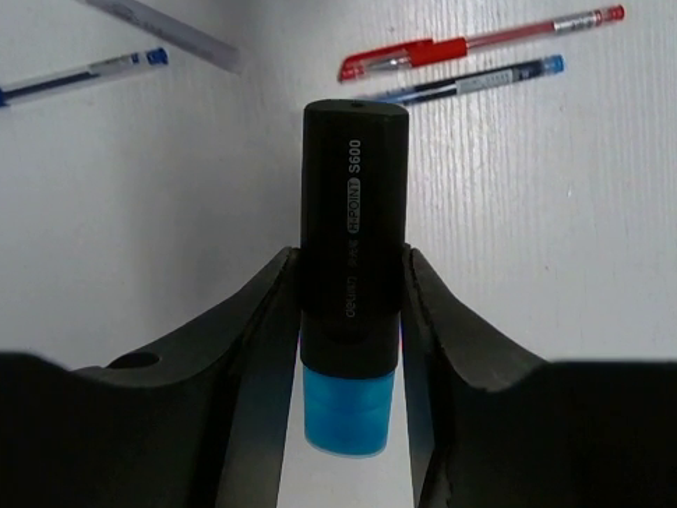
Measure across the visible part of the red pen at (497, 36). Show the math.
Actual span ≈ 15.0 cm
Edges: (341, 69), (624, 10)
Span in pixels = √((624 − 341)² + (69 − 10)²) = 289 px
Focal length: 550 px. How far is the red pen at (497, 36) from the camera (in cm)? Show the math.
Depth = focal length × actual span ÷ span in pixels = 550 × 15.0 ÷ 289 = 28.5 cm
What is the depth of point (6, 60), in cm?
27.2
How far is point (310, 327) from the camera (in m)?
0.140
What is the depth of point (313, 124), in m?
0.122
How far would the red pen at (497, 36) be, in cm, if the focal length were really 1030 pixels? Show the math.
Depth = focal length × actual span ÷ span in pixels = 1030 × 15.0 ÷ 289 = 53.5 cm
